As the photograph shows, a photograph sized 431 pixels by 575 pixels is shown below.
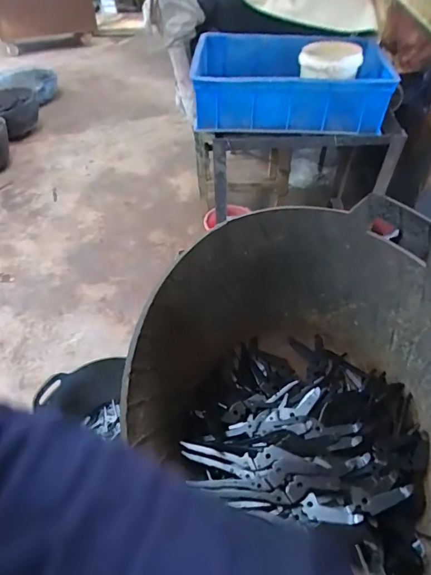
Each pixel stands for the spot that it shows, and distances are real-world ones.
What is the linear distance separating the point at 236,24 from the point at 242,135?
43.3cm

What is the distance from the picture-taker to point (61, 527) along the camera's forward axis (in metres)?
0.15

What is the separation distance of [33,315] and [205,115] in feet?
3.50

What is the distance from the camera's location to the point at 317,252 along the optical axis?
54.9 cm

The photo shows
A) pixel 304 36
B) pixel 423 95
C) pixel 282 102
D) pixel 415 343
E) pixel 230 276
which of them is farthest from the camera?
pixel 423 95

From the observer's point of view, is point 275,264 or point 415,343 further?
point 275,264

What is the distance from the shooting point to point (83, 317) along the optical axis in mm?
1536

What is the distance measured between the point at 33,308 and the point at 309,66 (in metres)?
1.35

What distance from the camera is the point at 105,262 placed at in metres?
1.78

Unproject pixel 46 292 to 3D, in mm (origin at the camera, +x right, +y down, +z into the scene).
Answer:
(-719, 20, 1646)

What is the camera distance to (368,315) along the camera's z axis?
553mm

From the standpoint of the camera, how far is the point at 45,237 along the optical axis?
190.4 cm

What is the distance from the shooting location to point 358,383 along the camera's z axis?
547mm

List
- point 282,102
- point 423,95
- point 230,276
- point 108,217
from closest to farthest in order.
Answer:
point 230,276 < point 282,102 < point 423,95 < point 108,217

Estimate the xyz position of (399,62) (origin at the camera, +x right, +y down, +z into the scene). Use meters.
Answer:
(0.598, -0.730, 1.257)

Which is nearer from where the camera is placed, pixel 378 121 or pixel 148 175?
pixel 378 121

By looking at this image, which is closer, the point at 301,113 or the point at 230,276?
the point at 230,276

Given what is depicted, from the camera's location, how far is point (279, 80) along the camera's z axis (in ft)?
3.24

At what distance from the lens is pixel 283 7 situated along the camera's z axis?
1233mm

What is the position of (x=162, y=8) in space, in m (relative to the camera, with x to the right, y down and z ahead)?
(-0.172, -0.911, 1.264)

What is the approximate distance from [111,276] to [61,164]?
1103 mm

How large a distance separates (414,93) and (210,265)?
1513 millimetres

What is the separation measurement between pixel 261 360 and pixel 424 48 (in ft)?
3.95
